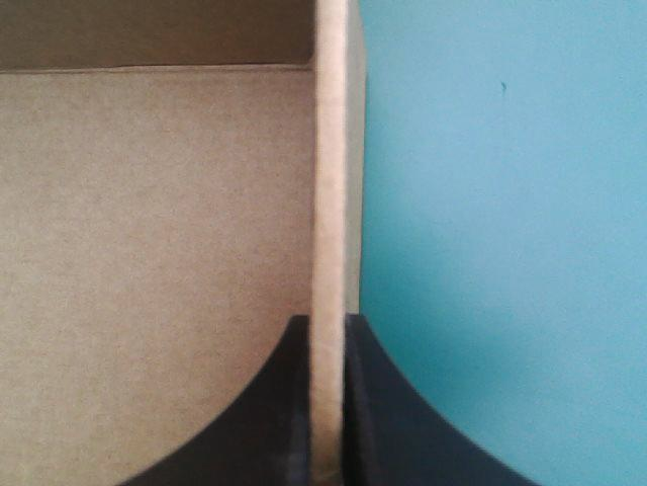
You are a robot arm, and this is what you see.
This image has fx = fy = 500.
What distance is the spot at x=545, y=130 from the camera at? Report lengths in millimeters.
179
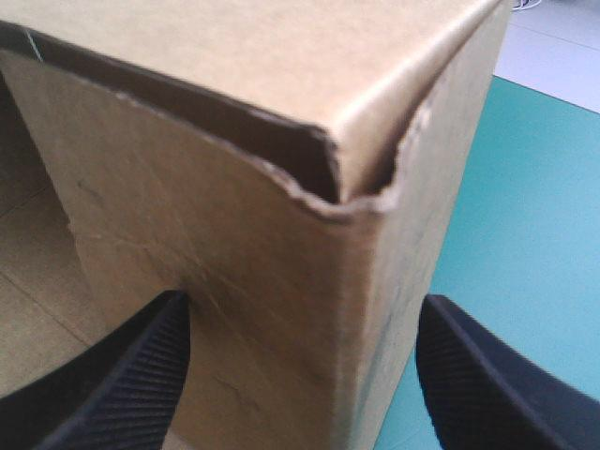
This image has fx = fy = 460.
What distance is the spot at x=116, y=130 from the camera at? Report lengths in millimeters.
99
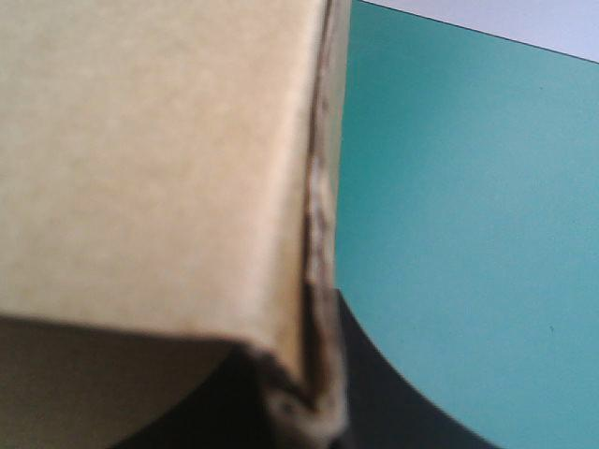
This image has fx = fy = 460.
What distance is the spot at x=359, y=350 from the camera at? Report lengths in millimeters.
89
